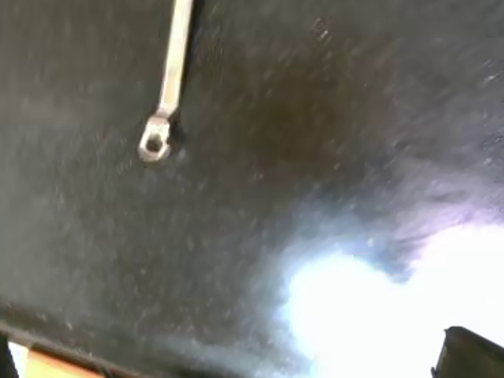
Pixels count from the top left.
1. teleop check: sideways distance from claw to the slim silver metal wrench at column 176, row 46? Tell me briefly.
Close to 3.8 cm to the left.
2. wrist camera vertical offset from the gripper's centerline to the slim silver metal wrench at column 176, row 46
Tell me briefly.
Just 3.5 cm up.
3. How far forward, along the gripper's axis, is the slim silver metal wrench at column 176, row 46 from the tips of the jaws? Tell me briefly.
The slim silver metal wrench at column 176, row 46: 22.0 cm.
